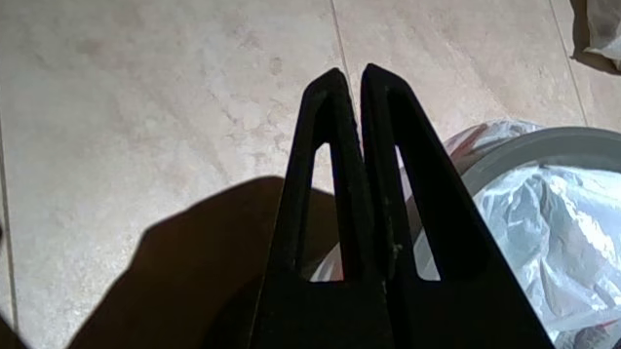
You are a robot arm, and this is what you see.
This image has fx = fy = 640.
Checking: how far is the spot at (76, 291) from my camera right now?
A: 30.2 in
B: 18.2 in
B
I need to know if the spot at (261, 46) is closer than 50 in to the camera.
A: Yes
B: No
A
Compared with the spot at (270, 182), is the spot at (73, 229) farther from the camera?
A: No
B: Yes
A
